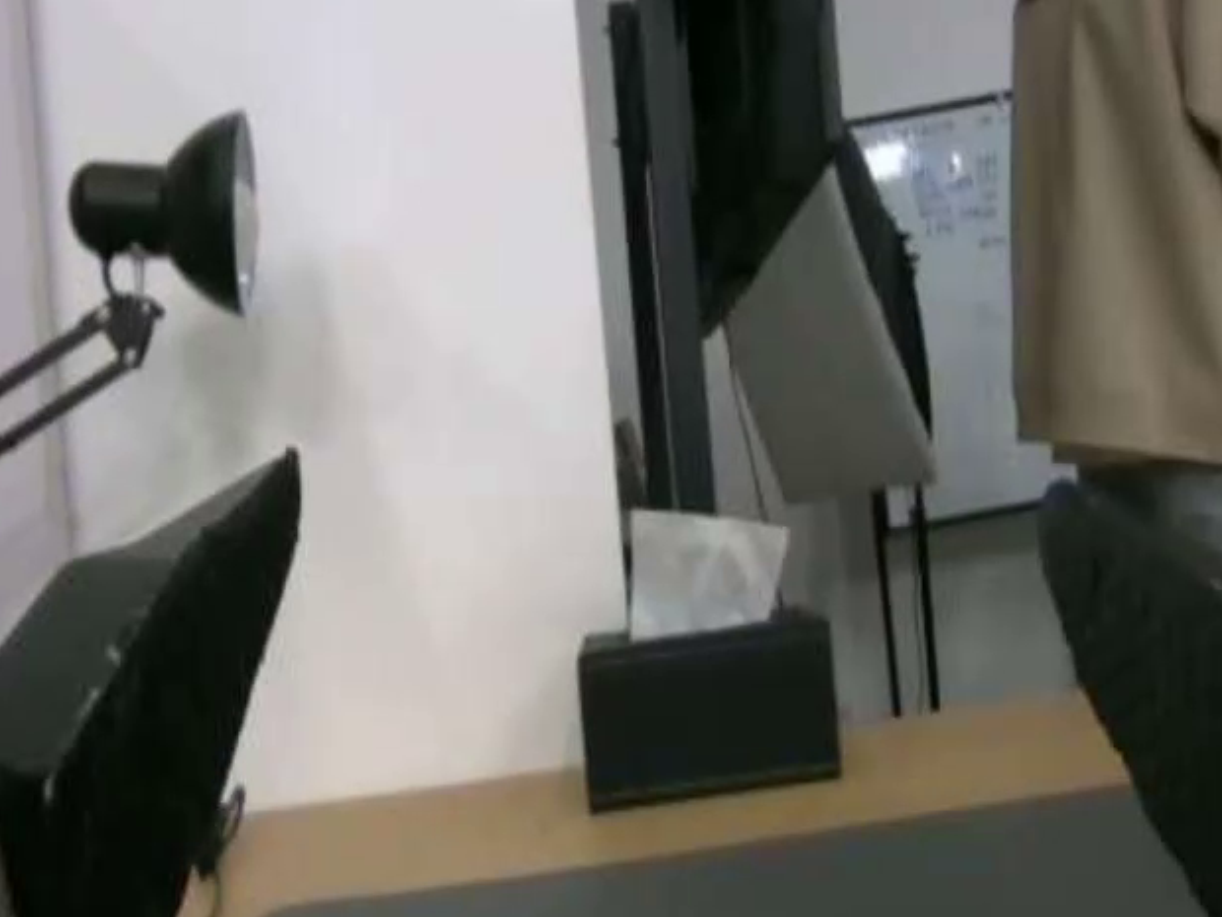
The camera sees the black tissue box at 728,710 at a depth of 74.0 cm.
